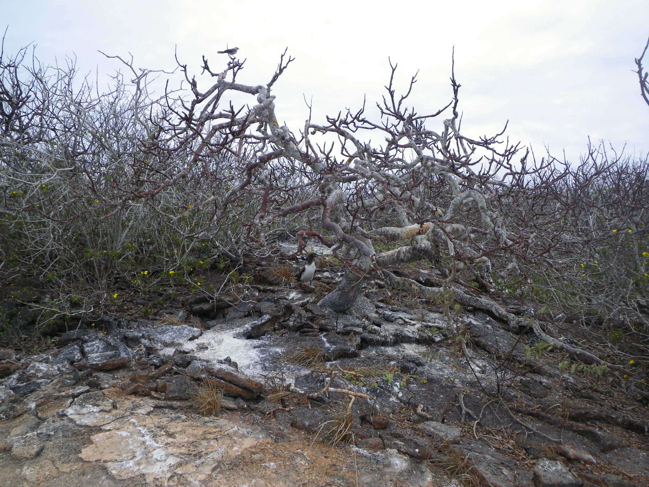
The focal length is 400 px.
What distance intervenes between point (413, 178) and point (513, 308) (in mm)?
2365

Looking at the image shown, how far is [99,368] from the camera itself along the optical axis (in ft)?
11.3

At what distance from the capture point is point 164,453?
2.38 m

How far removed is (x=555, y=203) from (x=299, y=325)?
5.25 meters

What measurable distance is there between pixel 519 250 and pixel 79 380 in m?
3.83

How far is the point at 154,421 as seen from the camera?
8.93 ft

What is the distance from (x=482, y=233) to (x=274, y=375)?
93.0 inches

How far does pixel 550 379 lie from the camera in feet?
12.4

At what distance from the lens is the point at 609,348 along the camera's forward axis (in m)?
4.21

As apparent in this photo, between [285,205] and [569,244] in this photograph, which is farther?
[285,205]

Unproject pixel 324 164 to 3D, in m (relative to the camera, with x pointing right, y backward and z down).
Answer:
(0.00, -4.40, -0.87)

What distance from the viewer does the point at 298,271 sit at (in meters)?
5.81

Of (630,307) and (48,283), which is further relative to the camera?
(48,283)

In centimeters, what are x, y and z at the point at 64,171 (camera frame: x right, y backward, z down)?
(-307, -475, -85)

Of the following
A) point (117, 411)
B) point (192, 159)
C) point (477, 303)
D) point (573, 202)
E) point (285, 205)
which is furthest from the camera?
point (285, 205)

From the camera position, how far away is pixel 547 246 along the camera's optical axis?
4.28 m

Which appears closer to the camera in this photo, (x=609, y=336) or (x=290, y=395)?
(x=290, y=395)

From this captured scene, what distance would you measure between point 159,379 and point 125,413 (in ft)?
1.50

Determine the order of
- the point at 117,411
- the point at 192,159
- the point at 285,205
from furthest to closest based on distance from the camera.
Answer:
the point at 285,205 → the point at 192,159 → the point at 117,411

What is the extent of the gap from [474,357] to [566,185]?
3773mm

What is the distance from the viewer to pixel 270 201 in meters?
3.58

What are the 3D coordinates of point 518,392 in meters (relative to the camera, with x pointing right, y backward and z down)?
(1.64, -3.40, 1.26)

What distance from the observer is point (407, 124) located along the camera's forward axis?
14.8 ft
